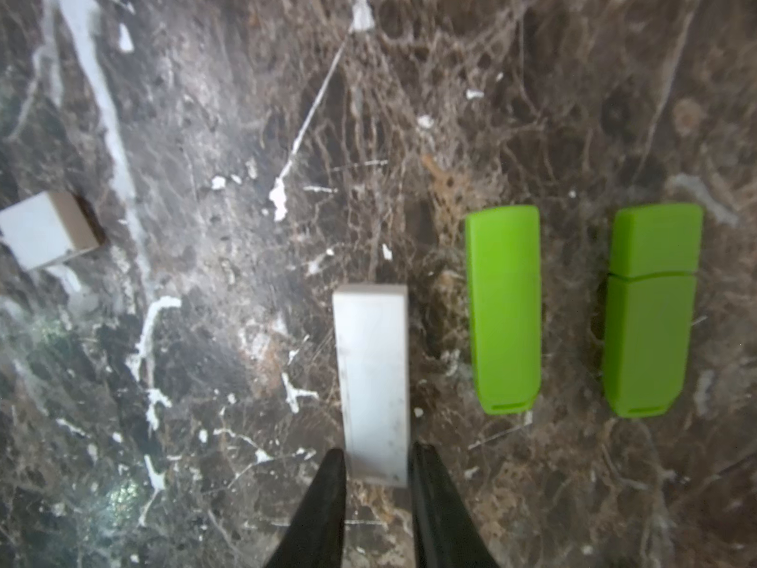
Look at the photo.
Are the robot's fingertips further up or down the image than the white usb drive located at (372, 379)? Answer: down
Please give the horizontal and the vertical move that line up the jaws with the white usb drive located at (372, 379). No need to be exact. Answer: 0 cm left / 3 cm up
